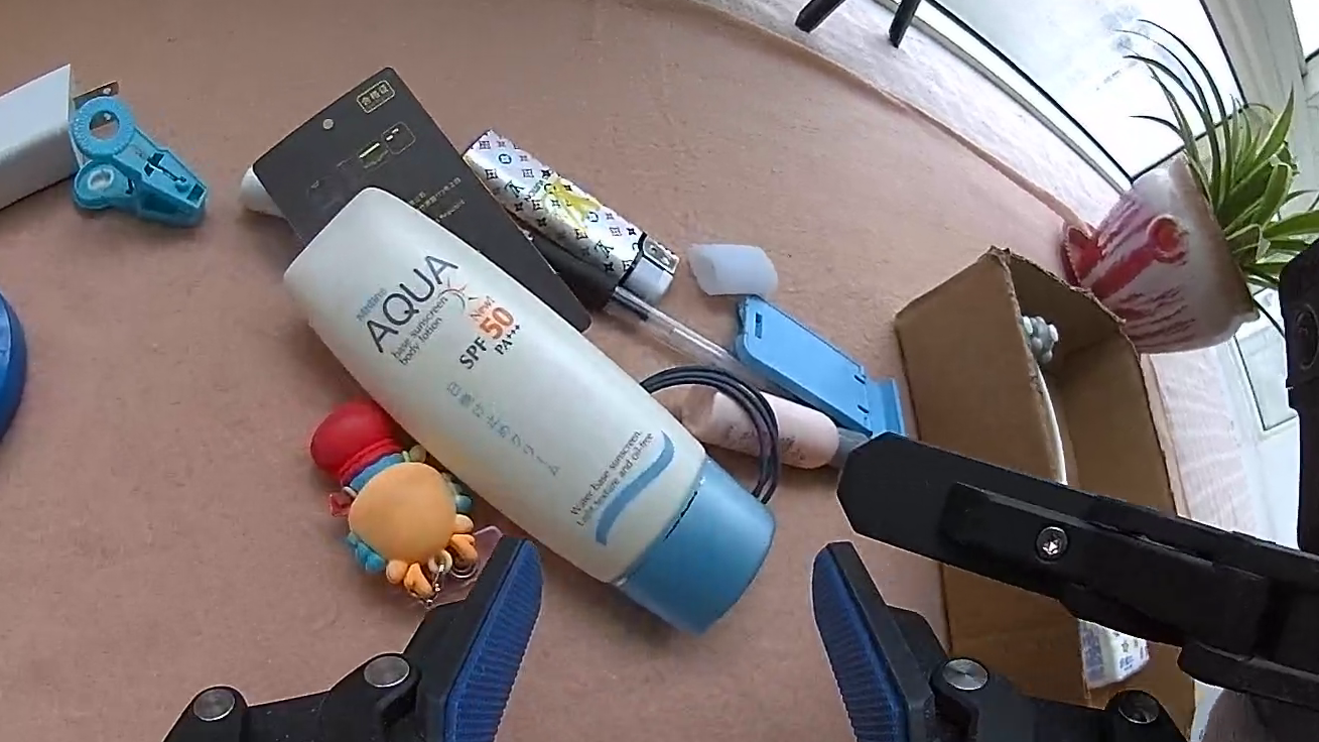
If you trim the photo inward from its left edge, which gets cut off first, the potted plant or the white AQUA sunscreen tube?
(A) the potted plant (B) the white AQUA sunscreen tube
Answer: B
Suppose a depth sensor's output is colored so far things are bright and near things are dark. Which of the potted plant or the white AQUA sunscreen tube shows up darker?
(A) the potted plant (B) the white AQUA sunscreen tube
Answer: B
If the potted plant is to end up where the white AQUA sunscreen tube is now, must it go left or right in the camera view?
(A) left (B) right
Answer: A
If this photo were printed on thin paper and viewed from the back against a light, which side would the cardboard box @ <968, 365> be on, right or left?
(A) right (B) left
Answer: B
In pixel coordinates where y counts downward from the top row, which of the potted plant or the white AQUA sunscreen tube has the larger y value?
(A) the potted plant (B) the white AQUA sunscreen tube
Answer: B
If the arm drove the camera straight at either of the white AQUA sunscreen tube or the potted plant at the same speed, which would leave more time to stop before impact?
(A) the white AQUA sunscreen tube (B) the potted plant
Answer: B
